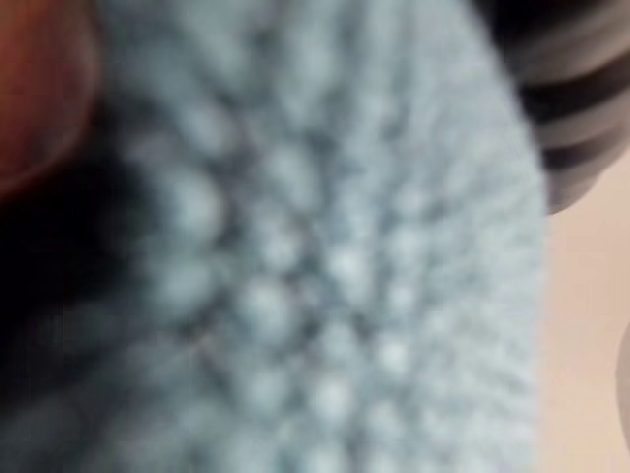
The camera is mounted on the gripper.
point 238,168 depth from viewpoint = 4 centimetres
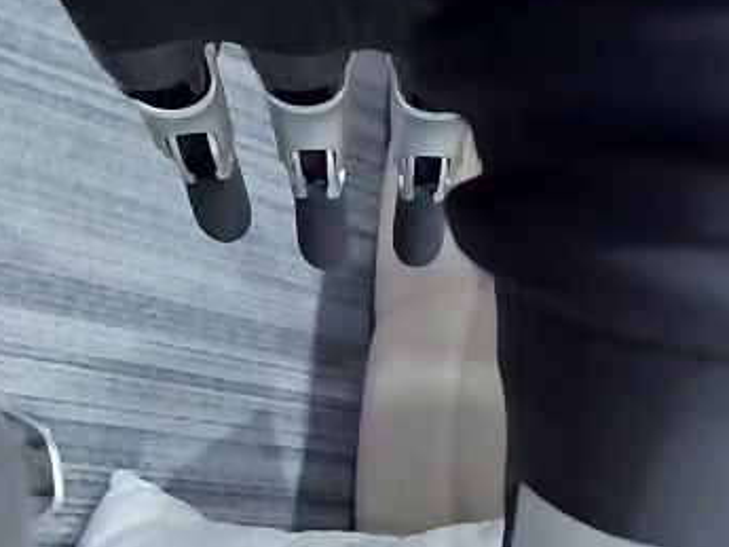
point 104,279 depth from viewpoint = 54 centimetres
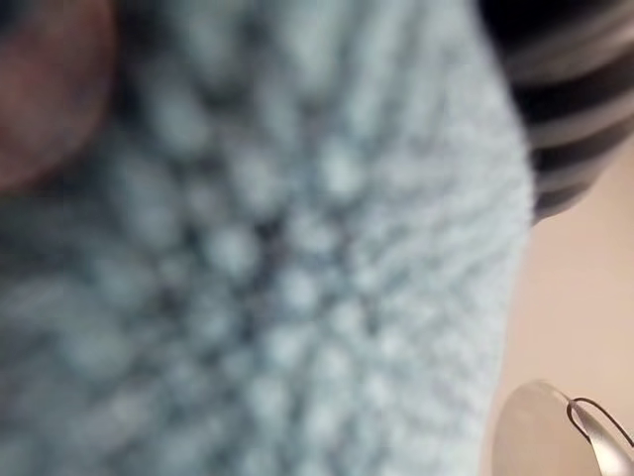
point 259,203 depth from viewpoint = 4 centimetres
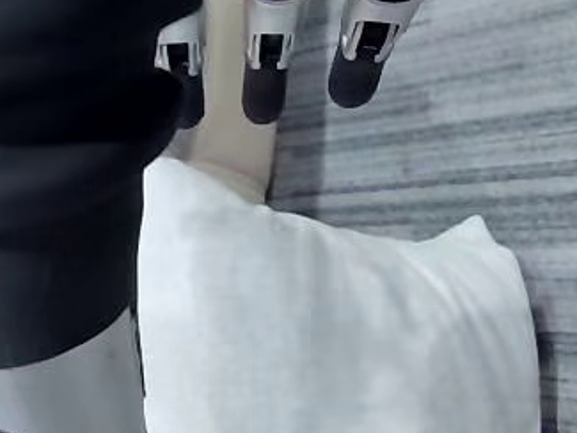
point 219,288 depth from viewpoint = 33 centimetres
